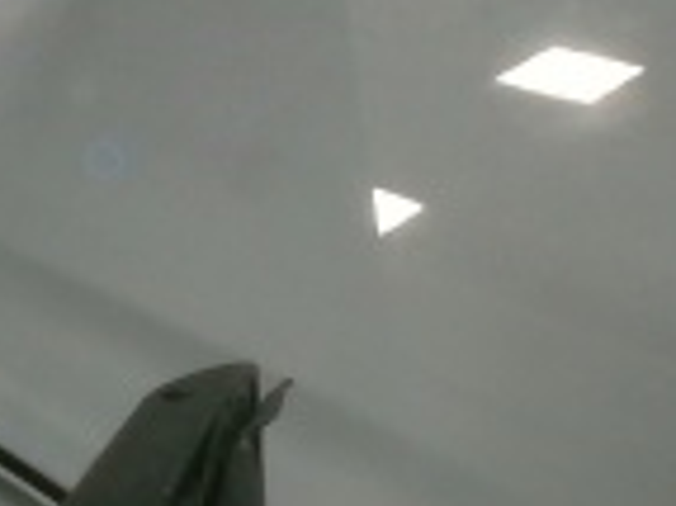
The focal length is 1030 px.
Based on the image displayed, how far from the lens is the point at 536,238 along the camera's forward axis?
0.157 metres

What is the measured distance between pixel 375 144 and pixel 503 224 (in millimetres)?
31

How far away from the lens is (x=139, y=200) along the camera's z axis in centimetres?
20.1

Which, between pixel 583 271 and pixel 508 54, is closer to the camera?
pixel 583 271

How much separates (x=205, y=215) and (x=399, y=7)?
0.052m

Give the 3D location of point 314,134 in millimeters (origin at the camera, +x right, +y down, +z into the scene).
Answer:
(-4, -21, 188)

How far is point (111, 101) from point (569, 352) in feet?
0.377

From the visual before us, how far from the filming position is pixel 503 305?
0.508 feet

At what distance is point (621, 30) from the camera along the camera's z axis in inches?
6.57

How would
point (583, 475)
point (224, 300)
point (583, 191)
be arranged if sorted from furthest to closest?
point (224, 300), point (583, 191), point (583, 475)

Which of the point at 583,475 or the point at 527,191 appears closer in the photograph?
the point at 583,475

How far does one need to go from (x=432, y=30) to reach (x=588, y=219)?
0.050m

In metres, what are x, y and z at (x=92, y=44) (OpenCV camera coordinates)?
(-0.051, -0.043, 0.228)

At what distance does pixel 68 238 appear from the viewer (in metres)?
0.206

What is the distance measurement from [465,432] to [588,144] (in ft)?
0.162

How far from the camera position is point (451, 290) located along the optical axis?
0.160 metres

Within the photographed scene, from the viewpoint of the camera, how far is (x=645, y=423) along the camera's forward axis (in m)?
0.136

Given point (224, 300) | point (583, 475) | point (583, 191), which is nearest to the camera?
point (583, 475)

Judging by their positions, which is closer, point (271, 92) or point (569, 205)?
point (569, 205)

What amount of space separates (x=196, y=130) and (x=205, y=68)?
0.014 metres

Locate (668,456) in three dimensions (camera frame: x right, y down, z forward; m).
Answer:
(0.045, 0.027, 0.133)

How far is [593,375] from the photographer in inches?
5.62

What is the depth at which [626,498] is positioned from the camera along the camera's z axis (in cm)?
13.3
